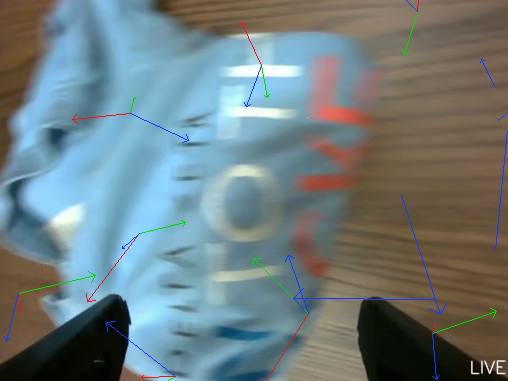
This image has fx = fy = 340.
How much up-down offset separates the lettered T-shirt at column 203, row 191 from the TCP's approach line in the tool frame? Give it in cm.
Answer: Up 0.1 cm
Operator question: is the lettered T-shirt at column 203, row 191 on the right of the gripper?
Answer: No
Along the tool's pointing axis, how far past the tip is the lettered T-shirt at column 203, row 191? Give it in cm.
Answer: About 7.9 cm
